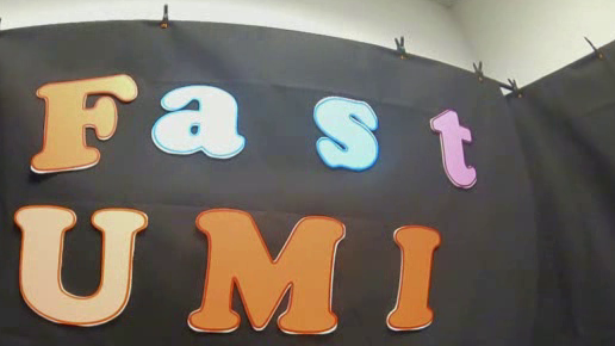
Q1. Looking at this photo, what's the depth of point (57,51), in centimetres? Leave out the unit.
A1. 91.5

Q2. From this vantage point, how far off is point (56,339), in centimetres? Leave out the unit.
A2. 65.9

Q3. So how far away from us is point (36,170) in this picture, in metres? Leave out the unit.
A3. 0.781

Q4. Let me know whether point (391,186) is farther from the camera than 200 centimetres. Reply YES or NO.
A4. NO.

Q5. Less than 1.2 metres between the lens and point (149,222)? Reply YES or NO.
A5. YES.

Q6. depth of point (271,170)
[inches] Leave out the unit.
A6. 37.4

